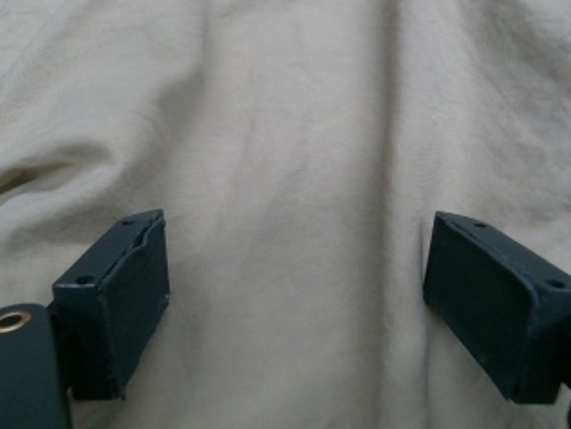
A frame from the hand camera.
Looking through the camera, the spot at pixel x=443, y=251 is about 0.094 metres away.
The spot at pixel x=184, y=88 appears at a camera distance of 0.140 metres.
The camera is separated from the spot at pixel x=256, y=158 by 0.129 metres.
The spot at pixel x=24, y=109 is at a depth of 0.121 metres.
